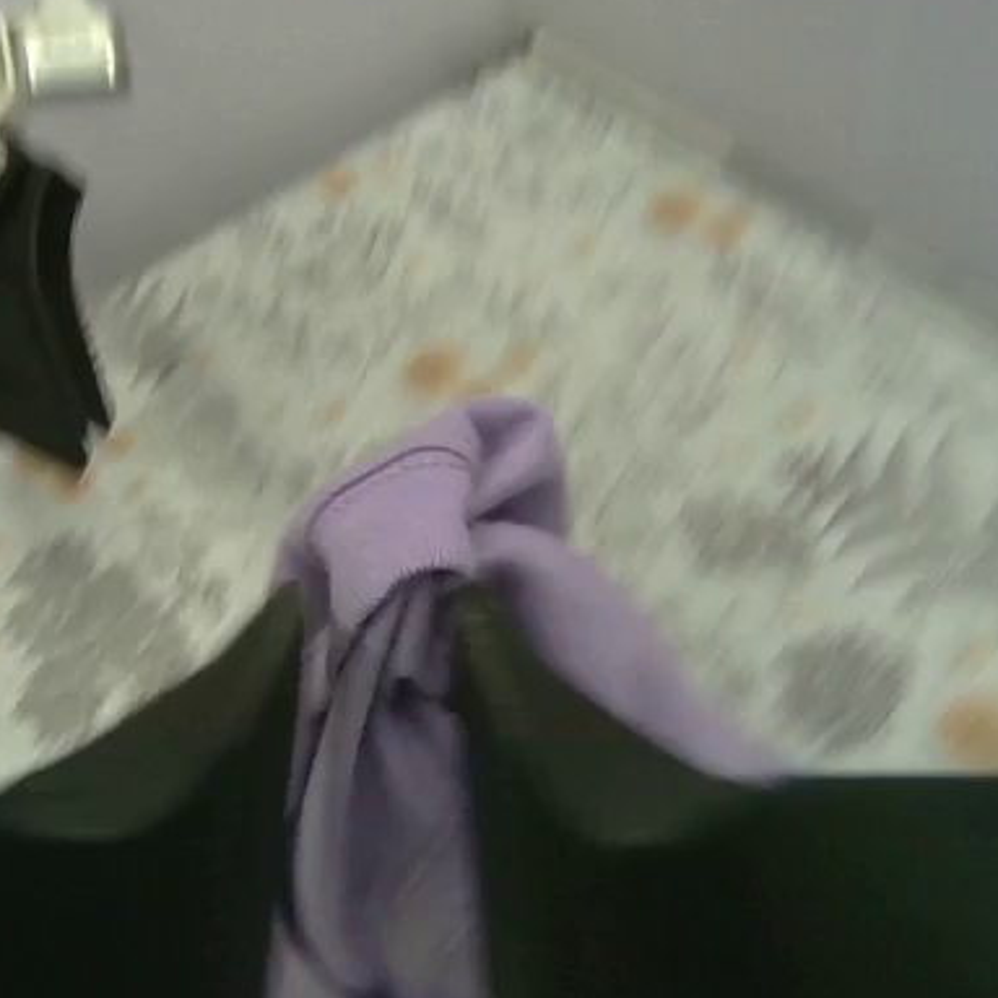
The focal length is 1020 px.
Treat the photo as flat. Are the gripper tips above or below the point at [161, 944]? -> above
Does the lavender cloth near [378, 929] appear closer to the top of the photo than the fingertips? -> no
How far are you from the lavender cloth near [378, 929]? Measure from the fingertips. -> 4.9 cm
